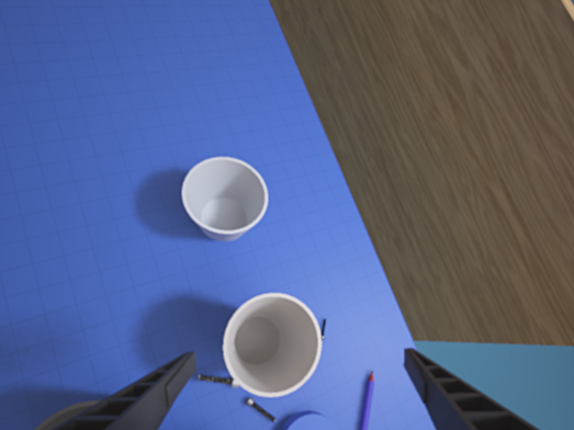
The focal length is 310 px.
Question: How far must the end effector travel sideways and vertically to aim directly at the cup @ x=224, y=197?
(1) right: 4 inches; up: 3 inches
(2) right: 4 inches; down: 3 inches
(3) left: 4 inches; down: 3 inches
(4) left: 4 inches; up: 3 inches
Answer: 4

Question: Which side would I find the bolt @ x=220, y=381 on relative to my fingers, left or right?
(1) right
(2) left
Answer: 2

Question: hmm, the bolt @ x=259, y=409... left of my hand or right?
(1) left
(2) right
Answer: 1

Question: In the gripper's frame, where vertically is the bolt @ x=259, y=409 compared with the gripper's line of pointing?
(1) down: 6 inches
(2) up: 6 inches
Answer: 1

Question: Give the fingertip-relative position of the spot at x=352, y=372, gripper frame.
(1) right: 2 inches; up: 6 inches; forward: 9 inches
(2) left: 2 inches; up: 6 inches; forward: 9 inches
(3) left: 2 inches; down: 6 inches; forward: 9 inches
(4) right: 2 inches; down: 6 inches; forward: 9 inches
Answer: 4

Question: Please state the horizontal and vertical adjustment that aligns the gripper's axis with the spot at x=261, y=159.
(1) left: 3 inches; up: 5 inches
(2) right: 3 inches; down: 5 inches
(3) left: 3 inches; down: 5 inches
(4) right: 3 inches; up: 5 inches
Answer: 1

Question: Measure the gap from the fingertips to the cup @ x=272, y=344.
(1) 5 inches
(2) 3 inches
(3) 2 inches
(4) 9 inches
Answer: 4

Question: Break down the path from the hand to the pen into its three gripper-frame parts.
(1) right: 3 inches; up: 8 inches; forward: 8 inches
(2) right: 3 inches; down: 8 inches; forward: 8 inches
(3) left: 3 inches; up: 8 inches; forward: 8 inches
(4) left: 3 inches; down: 8 inches; forward: 8 inches
Answer: 2

